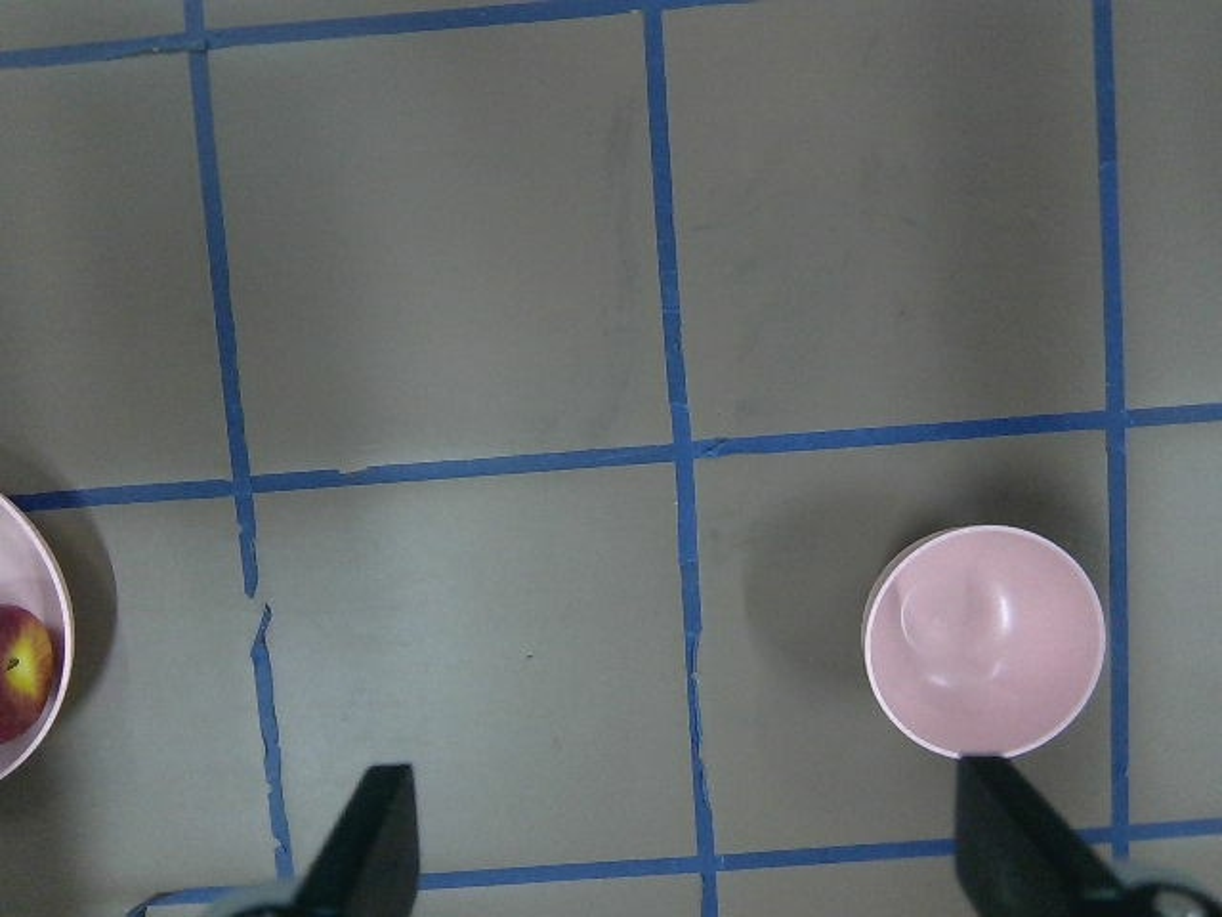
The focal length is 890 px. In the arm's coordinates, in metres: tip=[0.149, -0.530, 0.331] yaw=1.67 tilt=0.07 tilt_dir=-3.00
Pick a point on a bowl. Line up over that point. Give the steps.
Bowl: pixel (982, 631)
Spot straight below the gripper: (644, 547)
Gap right in the image ≈ 0.184 m
Gap up in the image ≈ -0.050 m
Image right, in the arm's axes = (cos(yaw), sin(yaw)) = (cos(1.67), sin(1.67)) = (-0.099, 0.995)
Image up, in the arm's axes = (-sin(yaw), cos(yaw)) = (-0.995, -0.099)
Move = gap right × image right + gap up × image up = 0.184 × (-0.099, 0.995) + (-0.050) × (-0.995, -0.099) = (0.032, 0.188) m
Target = tip + move = (0.149, -0.530) + (0.032, 0.188) = (0.181, -0.342) m
Distance to move = √(0.032² + 0.188²) = 0.191 m
Lined up to begin with (within 0.02 m)? 0.191 ≥ 0.02, so no
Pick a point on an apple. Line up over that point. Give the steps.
Apple: pixel (27, 654)
Spot straight below the gripper: (644, 547)
Gap right in the image ≈ -0.329 m
Gap up in the image ≈ -0.045 m
Image right, in the arm's axes = (cos(yaw), sin(yaw)) = (cos(1.67), sin(1.67)) = (-0.099, 0.995)
Image up, in the arm's axes = (-sin(yaw), cos(yaw)) = (-0.995, -0.099)
Move = gap right × image right + gap up × image up = -0.329 × (-0.099, 0.995) + (-0.045) × (-0.995, -0.099) = (0.077, -0.323) m
Target = tip + move = (0.149, -0.530) + (0.077, -0.323) = (0.226, -0.853) m
Distance to move = √(0.077² + (-0.323)²) = 0.332 m
Lined up to begin with (within 0.02 m)? 0.332 ≥ 0.02, so no
